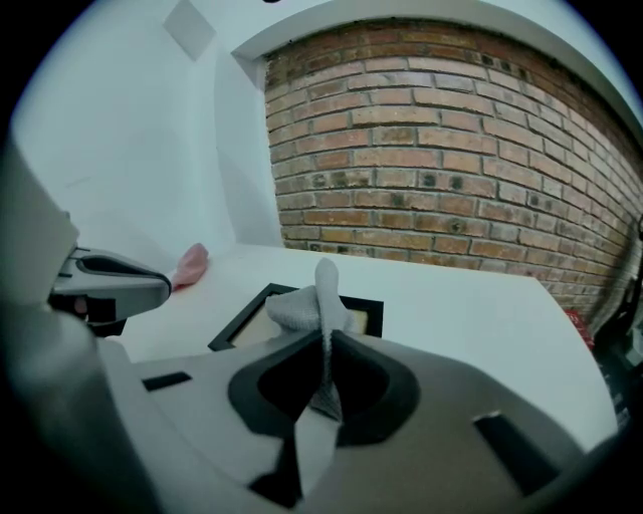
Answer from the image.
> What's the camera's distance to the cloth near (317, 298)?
122 mm
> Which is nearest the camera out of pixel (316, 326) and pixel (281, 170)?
pixel (316, 326)
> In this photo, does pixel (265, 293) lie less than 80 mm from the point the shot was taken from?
no
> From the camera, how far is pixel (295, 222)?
551 mm
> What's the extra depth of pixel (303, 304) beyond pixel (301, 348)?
45 mm
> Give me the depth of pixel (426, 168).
330 mm
